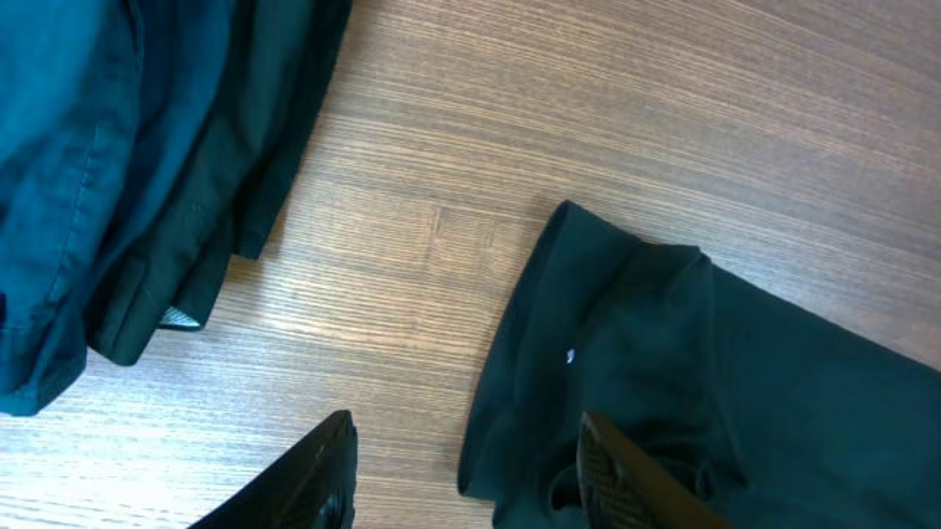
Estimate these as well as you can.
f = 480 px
Query: how far left-right is the black fabric near (780, 410) relative to the hand
Measure in centimeters.
Result: right: 23.1 cm
Query: Is the gripper going to be short of the black fabric near (780, 410) even after moving 29 cm in the direction it points? True or false?
Result: false
